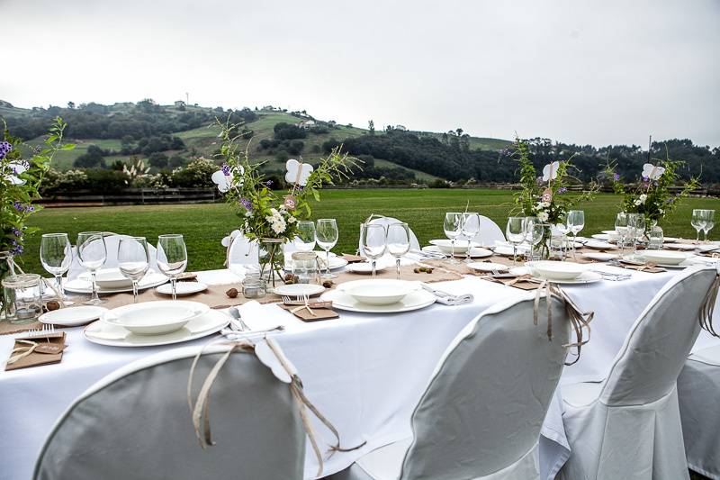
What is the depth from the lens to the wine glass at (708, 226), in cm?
304.3
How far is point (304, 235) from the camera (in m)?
2.027
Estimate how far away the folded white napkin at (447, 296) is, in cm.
170.7
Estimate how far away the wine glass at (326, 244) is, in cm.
203.1
